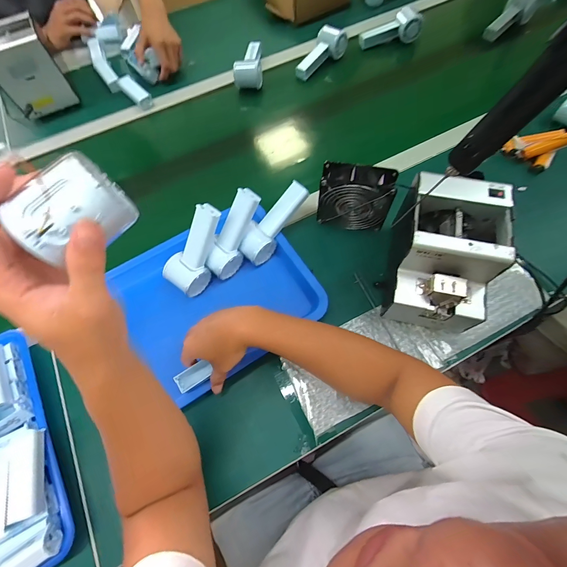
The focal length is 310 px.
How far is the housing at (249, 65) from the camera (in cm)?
77.8
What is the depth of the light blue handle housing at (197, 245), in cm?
50.0
